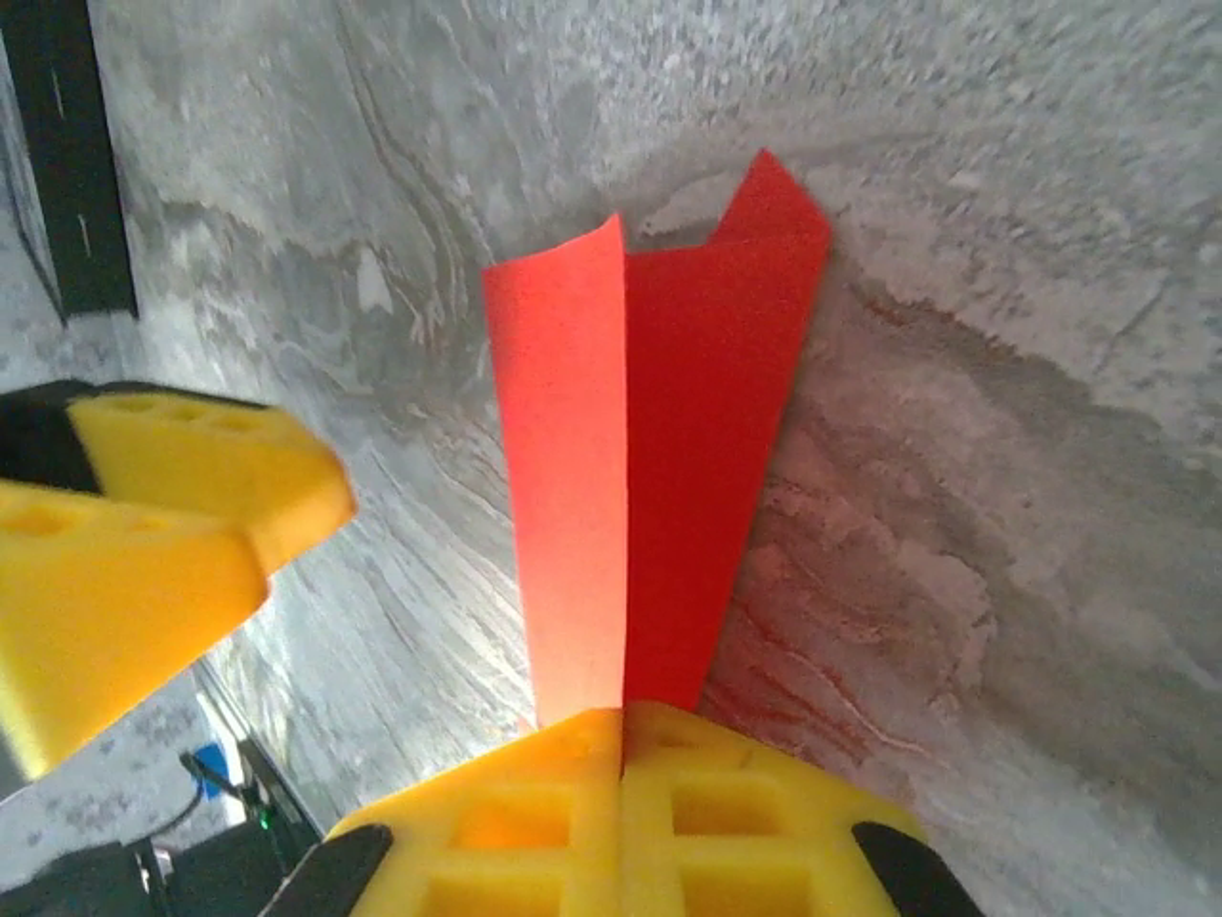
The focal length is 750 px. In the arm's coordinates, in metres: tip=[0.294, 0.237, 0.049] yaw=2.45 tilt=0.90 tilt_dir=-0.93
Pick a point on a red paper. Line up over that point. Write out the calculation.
Red paper: at (642, 367)
Spot straight below the gripper: (795, 649)
Error right in the image: about -0.022 m
Error up in the image: about 0.043 m
Image right, in the arm's axes = (cos(yaw), sin(yaw)) = (cos(2.45), sin(2.45)) = (-0.770, 0.638)
Image up, in the arm's axes = (-sin(yaw), cos(yaw)) = (-0.638, -0.770)
Move = error right * image right + error up * image up = -0.022 * (-0.770, 0.638) + 0.043 * (-0.638, -0.770) = (-0.010, -0.047) m
New position = tip + move = (0.294, 0.237) + (-0.010, -0.047) = (0.284, 0.190) m
Distance to move = sqrt((-0.010)^2 + (-0.047)^2) = 0.048 m
Lined up to begin with (within 0.02 m)? 0.048 >= 0.02, so no
